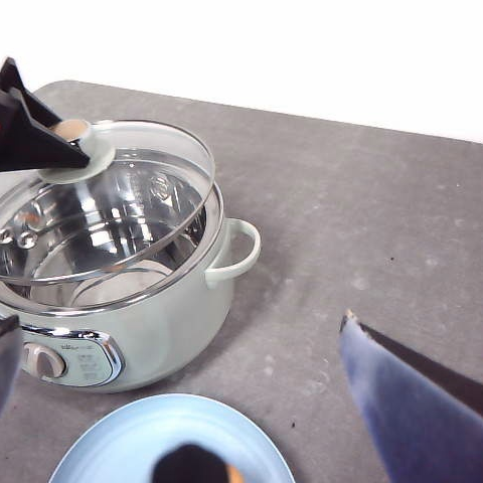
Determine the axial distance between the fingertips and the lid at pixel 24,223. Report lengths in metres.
Looks like 0.324m.
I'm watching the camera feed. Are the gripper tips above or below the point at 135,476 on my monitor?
The gripper tips appear above the point at 135,476 in the 2D image.
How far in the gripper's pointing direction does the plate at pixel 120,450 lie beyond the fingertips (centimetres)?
The plate at pixel 120,450: 18.3cm.
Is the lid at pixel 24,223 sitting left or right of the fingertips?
Confirmed: left.
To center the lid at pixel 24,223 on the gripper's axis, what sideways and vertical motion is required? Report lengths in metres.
Shift 0.161m left and 0.080m down.
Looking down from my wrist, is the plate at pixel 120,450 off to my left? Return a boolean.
true
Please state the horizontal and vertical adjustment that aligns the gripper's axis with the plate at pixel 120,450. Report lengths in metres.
Move the gripper 0.053m left and 0.236m down.
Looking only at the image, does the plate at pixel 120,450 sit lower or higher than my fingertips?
In the image, the plate at pixel 120,450 appears lower than the fingertips.
